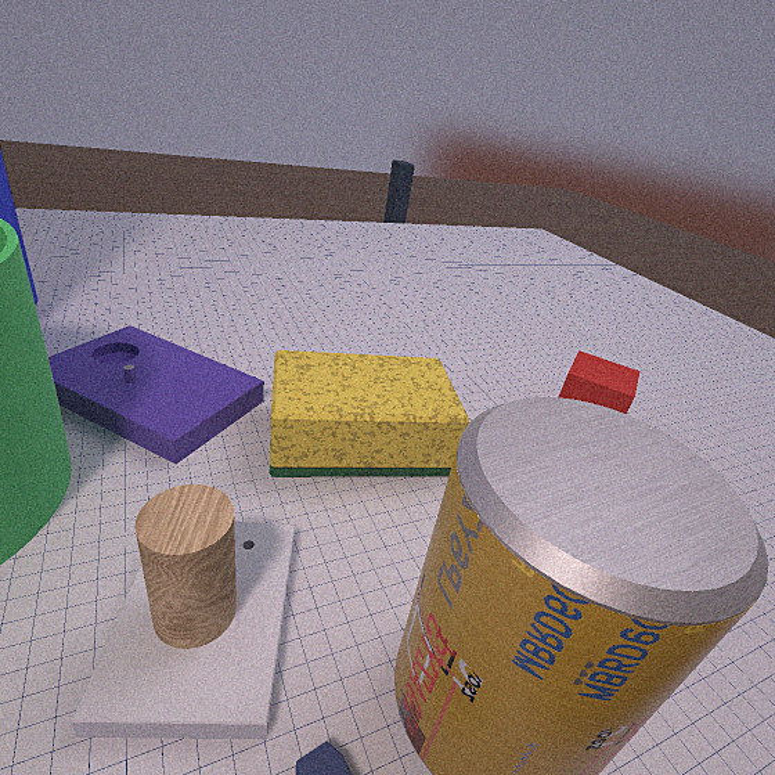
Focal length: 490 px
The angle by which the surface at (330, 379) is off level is 0°.
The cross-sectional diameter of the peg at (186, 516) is 1 inch.
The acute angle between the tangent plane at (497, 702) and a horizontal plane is 90°.
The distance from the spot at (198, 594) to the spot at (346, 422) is 4 inches.
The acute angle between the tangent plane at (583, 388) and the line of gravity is 1°.
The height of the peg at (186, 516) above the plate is 2 inches.
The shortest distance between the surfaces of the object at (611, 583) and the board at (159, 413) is 6 inches.
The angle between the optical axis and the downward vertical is 58°.
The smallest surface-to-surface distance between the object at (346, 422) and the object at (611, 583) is 3 inches.
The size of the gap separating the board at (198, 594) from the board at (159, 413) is 2 inches.
